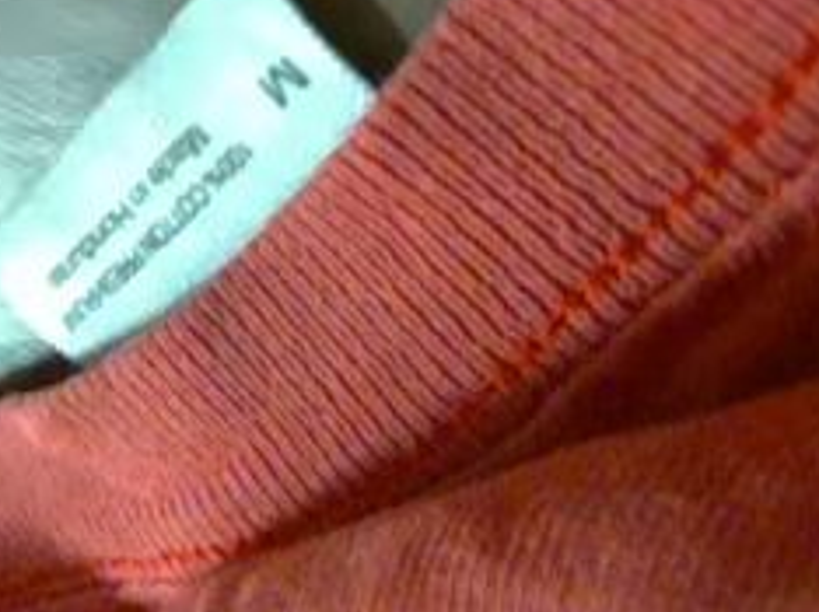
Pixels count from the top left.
### which direction does the small white tag need to be dragged to reach the red cloth near x=806, y=452, right or left?
right

### Judging by the image, which way, down or up, should the red cloth near x=806, y=452 go to reach the small white tag?
up

